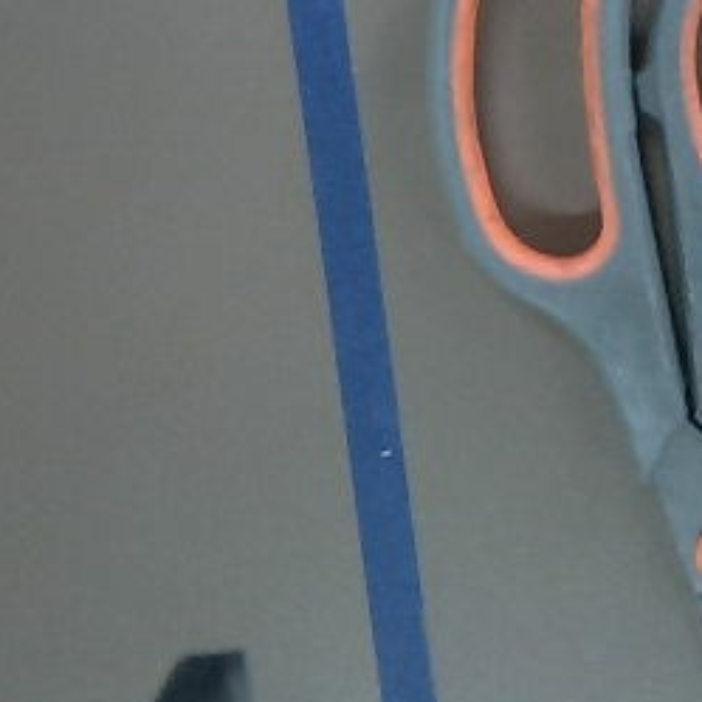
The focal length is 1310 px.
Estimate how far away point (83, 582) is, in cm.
24.2
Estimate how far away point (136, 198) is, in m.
0.234
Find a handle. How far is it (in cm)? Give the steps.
Location: (604, 288)
Opposite edges: (447, 183), (637, 162)
Size in the image = √((637 − 447)² + (183 − 162)²) = 191 px
Real size ≈ 3.3 cm
Distance from the camera = focal length × real size / size in the image = 1310 × 3.3 / 191 = 22.6 cm
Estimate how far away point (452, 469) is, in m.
0.236
